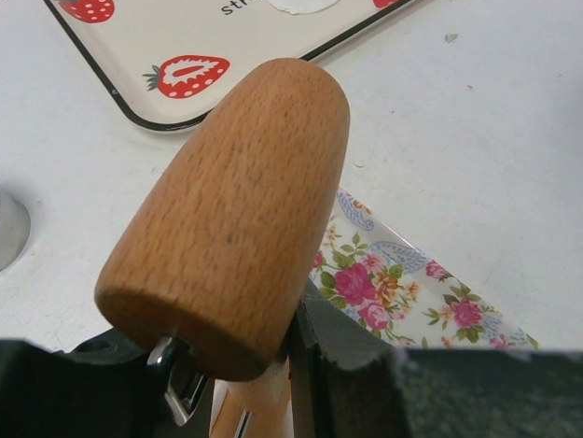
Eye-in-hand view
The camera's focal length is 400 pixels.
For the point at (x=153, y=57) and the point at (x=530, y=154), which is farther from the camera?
point at (x=153, y=57)

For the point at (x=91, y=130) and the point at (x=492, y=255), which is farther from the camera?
point at (x=91, y=130)

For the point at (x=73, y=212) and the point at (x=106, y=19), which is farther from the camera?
point at (x=106, y=19)

